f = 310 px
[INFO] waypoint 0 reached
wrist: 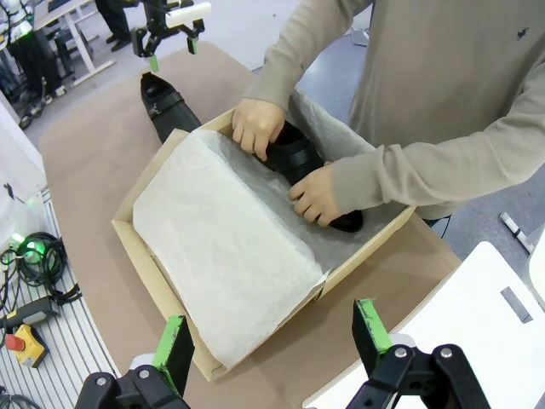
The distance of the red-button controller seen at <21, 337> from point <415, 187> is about 83.6 centimetres.
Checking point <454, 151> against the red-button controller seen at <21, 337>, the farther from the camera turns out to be the red-button controller seen at <21, 337>.
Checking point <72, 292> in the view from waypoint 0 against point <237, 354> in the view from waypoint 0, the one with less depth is point <237, 354> in the view from waypoint 0.
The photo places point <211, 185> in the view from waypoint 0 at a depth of 45.7 centimetres.
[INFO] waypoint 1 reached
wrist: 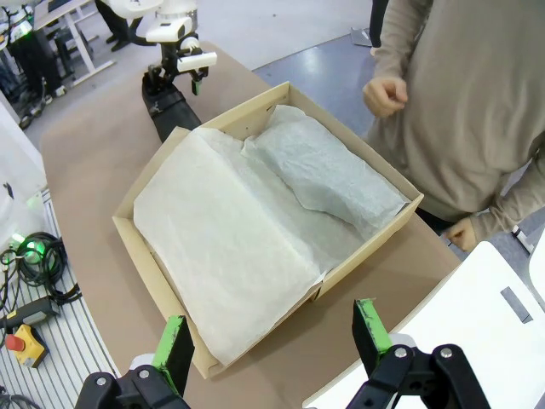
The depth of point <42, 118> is 208.8 centimetres.
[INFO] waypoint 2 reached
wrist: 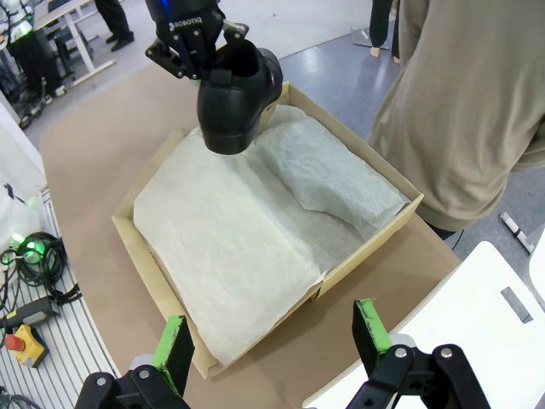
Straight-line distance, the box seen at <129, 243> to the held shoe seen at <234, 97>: 32.3 centimetres.
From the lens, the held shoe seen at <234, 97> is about 31.4 centimetres away.
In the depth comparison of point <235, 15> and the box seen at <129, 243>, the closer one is the box seen at <129, 243>.
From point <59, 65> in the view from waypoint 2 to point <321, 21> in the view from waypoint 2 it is 273.0 centimetres.
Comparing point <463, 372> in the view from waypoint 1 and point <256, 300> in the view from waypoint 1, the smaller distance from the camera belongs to point <463, 372> in the view from waypoint 1.
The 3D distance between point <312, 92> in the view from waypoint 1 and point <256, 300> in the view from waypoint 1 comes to 193.2 centimetres.
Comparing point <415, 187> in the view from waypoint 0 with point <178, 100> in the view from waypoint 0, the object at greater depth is point <178, 100> in the view from waypoint 0.
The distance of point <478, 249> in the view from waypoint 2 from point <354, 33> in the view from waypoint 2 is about 276.8 centimetres.
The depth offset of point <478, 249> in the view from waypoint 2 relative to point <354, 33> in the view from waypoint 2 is -212.5 centimetres.
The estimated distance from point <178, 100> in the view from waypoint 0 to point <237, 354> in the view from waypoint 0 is 49.6 centimetres.
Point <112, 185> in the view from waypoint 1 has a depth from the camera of 59.4 centimetres.
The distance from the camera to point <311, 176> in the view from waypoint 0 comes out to 44.9 centimetres.
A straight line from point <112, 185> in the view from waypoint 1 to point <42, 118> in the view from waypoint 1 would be 238.0 centimetres long.
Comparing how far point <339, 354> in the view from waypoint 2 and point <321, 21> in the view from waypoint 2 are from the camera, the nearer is point <339, 354> in the view from waypoint 2.
